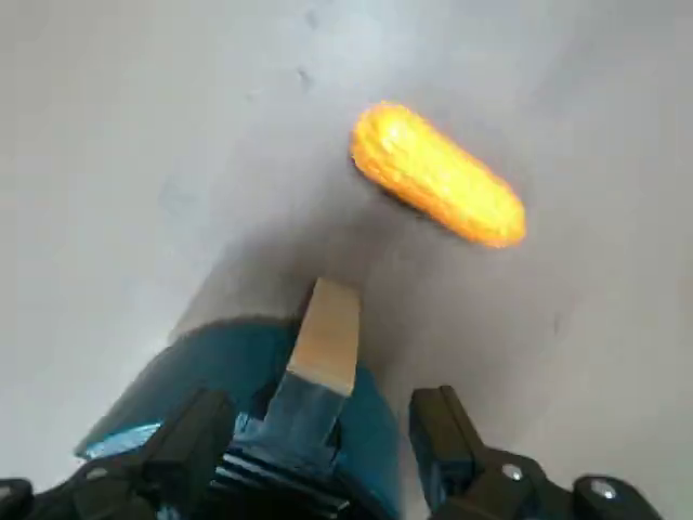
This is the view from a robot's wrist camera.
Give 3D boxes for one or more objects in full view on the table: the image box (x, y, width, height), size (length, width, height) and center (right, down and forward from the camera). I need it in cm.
yellow corn cob: [352, 103, 174, 144], [12.9, 4.5, 4.4], [6.1, -5.1, 27.2] cm

